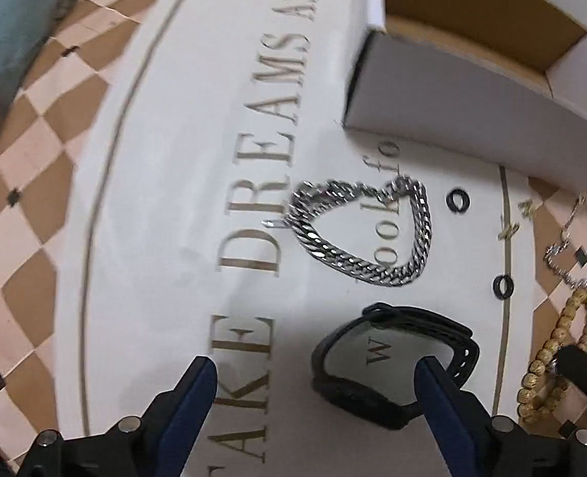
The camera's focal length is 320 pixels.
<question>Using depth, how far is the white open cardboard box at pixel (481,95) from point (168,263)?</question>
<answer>About 16 centimetres</answer>
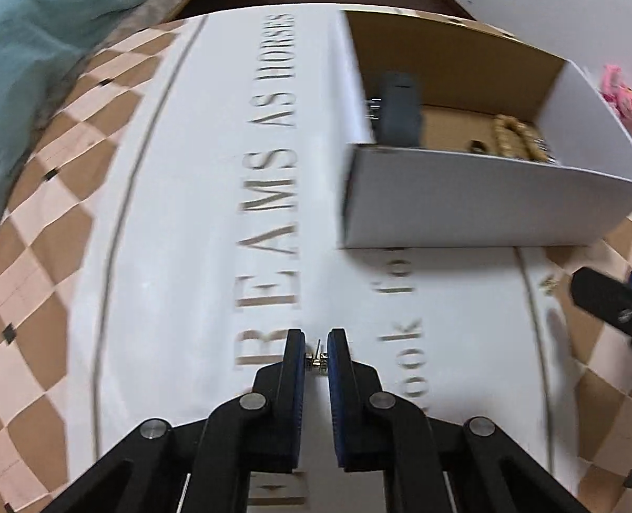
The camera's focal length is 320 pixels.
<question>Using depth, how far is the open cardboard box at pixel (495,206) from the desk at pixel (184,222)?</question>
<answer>About 15 centimetres</answer>
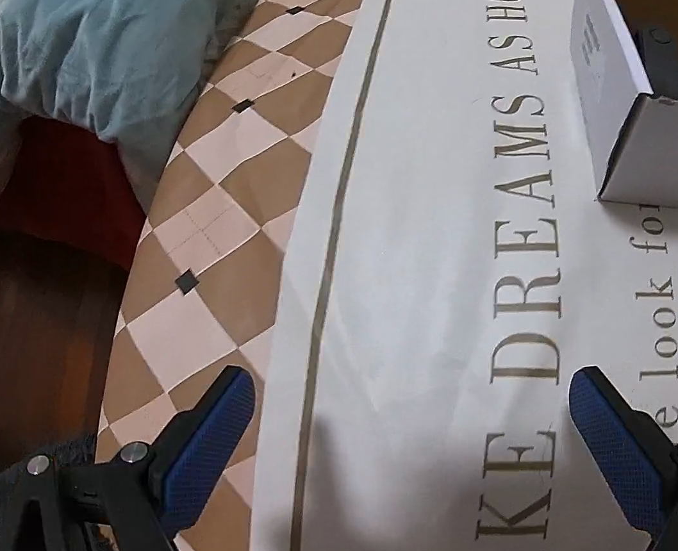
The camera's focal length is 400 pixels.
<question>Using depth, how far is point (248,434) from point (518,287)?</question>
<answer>About 13 centimetres</answer>
